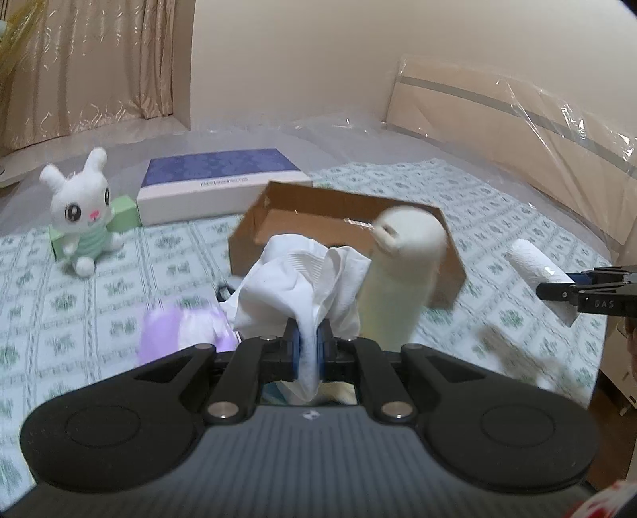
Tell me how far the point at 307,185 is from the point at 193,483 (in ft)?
1.940

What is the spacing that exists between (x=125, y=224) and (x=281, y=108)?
3.649 feet

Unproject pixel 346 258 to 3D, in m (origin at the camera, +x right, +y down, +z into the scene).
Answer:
(0.018, 0.003, 0.144)

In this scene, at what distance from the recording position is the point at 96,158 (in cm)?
36.0

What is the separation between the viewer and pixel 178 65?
1.217 metres

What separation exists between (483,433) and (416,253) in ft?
0.594

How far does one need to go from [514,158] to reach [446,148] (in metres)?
0.371

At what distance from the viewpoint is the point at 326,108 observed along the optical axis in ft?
4.873

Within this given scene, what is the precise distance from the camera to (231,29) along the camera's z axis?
100.4 centimetres

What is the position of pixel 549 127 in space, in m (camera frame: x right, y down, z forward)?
(1.076, -0.561, 0.919)

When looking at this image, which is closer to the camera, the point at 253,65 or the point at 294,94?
the point at 253,65

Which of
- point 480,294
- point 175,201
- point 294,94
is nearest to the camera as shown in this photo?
point 480,294

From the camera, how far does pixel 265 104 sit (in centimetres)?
130.2

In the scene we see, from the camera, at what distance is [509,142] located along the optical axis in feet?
3.656

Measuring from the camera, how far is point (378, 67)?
1495 mm

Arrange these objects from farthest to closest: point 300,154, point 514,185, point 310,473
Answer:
point 514,185, point 300,154, point 310,473

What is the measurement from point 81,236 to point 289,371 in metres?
0.439

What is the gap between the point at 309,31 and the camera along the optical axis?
1184 millimetres

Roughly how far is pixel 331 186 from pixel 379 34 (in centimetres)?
132.9

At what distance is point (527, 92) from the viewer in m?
0.963

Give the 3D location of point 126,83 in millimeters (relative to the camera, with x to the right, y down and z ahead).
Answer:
(-1171, -1072, 1400)

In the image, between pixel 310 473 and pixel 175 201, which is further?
pixel 175 201

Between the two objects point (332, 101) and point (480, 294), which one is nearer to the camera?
point (480, 294)
